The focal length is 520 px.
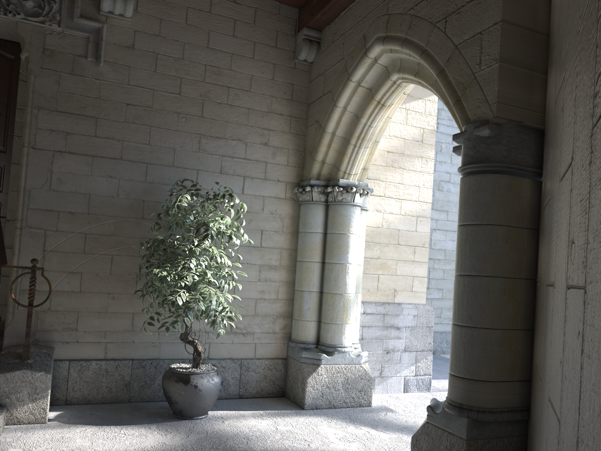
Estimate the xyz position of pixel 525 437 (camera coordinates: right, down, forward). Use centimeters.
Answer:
(105, 88, 243)

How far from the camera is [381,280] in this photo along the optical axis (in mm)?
4565

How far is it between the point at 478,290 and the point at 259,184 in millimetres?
2217

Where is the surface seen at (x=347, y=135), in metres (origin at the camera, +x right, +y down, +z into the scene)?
(0.36, -0.86, 3.93)

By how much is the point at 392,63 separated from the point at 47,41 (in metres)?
2.32

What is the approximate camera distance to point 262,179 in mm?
4123

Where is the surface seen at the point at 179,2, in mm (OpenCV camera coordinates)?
(-902, -1842, 3869)

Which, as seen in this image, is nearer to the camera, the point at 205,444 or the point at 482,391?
the point at 482,391

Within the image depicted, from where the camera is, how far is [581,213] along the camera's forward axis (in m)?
1.15

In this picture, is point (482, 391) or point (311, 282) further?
point (311, 282)

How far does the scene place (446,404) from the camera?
2410 millimetres

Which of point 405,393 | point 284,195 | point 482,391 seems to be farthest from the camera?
point 405,393

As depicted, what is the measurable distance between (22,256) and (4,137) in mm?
1590

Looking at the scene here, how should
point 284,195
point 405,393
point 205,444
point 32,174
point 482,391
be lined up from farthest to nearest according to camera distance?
point 405,393
point 284,195
point 32,174
point 205,444
point 482,391

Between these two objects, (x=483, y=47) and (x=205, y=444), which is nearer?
(x=483, y=47)

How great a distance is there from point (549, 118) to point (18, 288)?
3.26 meters

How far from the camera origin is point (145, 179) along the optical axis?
3764mm

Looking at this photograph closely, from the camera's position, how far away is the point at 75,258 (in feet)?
11.7

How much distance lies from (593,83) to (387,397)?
12.0 feet

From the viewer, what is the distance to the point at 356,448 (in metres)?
3.07

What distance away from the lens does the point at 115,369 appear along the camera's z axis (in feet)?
12.0

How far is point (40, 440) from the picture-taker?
9.32ft

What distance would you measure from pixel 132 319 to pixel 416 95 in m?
3.11
